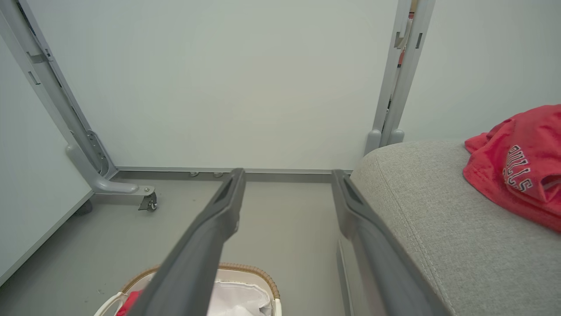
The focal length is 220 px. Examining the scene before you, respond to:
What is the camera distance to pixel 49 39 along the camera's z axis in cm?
57.9

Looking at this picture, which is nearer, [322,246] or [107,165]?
[322,246]

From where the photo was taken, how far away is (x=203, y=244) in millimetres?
70

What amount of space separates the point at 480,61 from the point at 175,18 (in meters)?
0.79

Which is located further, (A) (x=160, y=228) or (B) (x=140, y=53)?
(A) (x=160, y=228)

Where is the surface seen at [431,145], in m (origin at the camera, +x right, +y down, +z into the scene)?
(0.263, -0.051, 0.372)

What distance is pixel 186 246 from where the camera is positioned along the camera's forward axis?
0.222ft

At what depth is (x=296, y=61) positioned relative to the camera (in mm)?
572

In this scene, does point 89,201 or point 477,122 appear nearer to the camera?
point 477,122

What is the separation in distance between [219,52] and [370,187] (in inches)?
20.45

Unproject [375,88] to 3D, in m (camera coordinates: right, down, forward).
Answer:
(0.262, -0.238, 0.594)

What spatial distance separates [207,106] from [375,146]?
1.795 ft

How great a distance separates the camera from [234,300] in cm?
44.9

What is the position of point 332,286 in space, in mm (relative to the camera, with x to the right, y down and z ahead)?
(129, 280, 532)

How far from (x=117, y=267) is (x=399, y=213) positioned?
28.89 inches

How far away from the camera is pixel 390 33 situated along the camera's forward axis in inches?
20.26

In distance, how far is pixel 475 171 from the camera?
271mm

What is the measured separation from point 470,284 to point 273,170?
649mm

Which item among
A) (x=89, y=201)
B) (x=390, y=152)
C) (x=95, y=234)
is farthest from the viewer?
(x=89, y=201)

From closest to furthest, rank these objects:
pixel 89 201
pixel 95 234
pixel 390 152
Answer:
pixel 390 152 < pixel 95 234 < pixel 89 201

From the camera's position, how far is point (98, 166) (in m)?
0.80

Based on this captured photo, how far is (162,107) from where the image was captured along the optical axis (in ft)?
2.24

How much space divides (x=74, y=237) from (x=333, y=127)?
3.033ft
